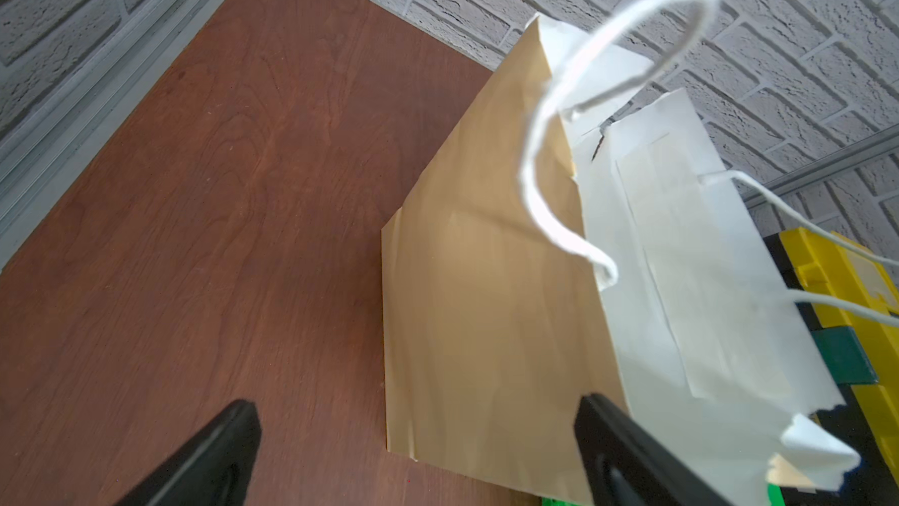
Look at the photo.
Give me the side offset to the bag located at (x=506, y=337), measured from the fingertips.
Right: 0.043 metres.
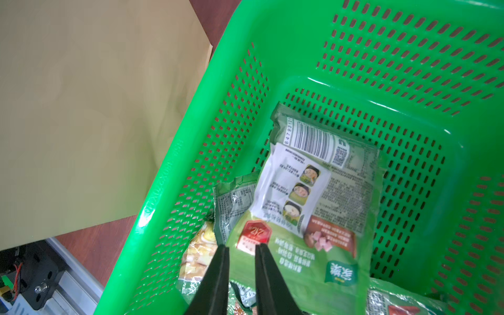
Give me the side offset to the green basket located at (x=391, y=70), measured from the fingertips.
Right: 0.129 metres.
